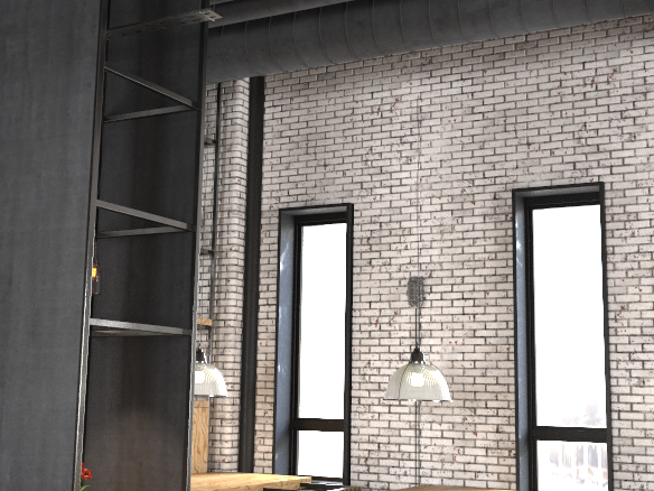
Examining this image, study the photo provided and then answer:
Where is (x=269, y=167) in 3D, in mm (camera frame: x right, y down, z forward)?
(-595, -803, 10209)

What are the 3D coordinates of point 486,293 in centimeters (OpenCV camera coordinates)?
(143, 42, 893)

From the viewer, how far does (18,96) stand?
5486mm

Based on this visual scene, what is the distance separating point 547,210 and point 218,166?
325cm

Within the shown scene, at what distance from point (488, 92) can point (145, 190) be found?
13.4ft

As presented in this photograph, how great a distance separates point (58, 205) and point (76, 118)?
48cm

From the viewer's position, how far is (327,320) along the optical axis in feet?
32.8

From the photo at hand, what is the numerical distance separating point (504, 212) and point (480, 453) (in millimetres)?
2139

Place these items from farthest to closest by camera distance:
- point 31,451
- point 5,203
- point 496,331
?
point 496,331 > point 5,203 > point 31,451

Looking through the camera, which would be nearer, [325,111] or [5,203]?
[5,203]

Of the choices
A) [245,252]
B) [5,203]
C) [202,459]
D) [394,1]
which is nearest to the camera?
[5,203]

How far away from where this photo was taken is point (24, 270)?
17.3 feet

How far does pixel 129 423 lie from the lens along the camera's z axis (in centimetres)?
605

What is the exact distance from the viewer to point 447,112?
9.36m

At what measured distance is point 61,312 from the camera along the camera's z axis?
5.12m

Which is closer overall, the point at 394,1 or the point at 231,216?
the point at 394,1

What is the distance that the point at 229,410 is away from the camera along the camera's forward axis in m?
9.70

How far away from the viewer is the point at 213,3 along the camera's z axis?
25.5 feet

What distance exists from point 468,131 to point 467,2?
1854mm

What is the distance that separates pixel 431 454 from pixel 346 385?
1025 mm

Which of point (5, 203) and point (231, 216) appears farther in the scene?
point (231, 216)

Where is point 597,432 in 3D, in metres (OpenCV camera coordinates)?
(2.30, 1.58, 8.53)

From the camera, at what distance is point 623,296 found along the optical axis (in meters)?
8.37
